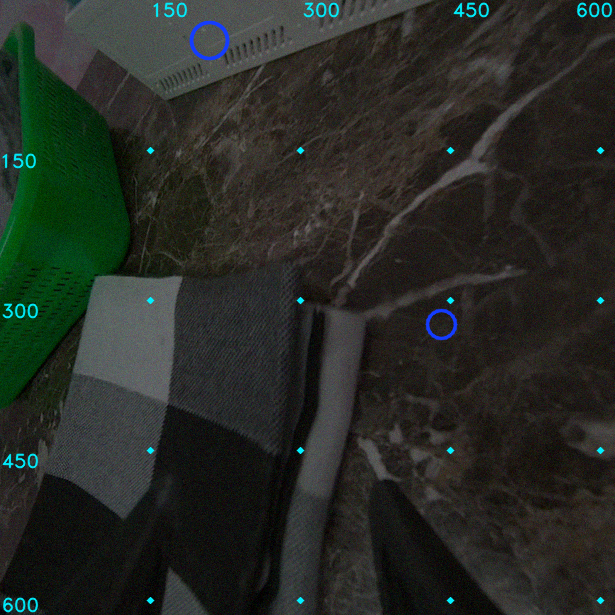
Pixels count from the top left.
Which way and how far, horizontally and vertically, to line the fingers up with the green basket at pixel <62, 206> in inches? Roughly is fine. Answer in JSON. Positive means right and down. {"right_in": -6, "down_in": -1}
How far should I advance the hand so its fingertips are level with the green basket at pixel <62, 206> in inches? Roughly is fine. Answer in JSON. {"value_in": 8}
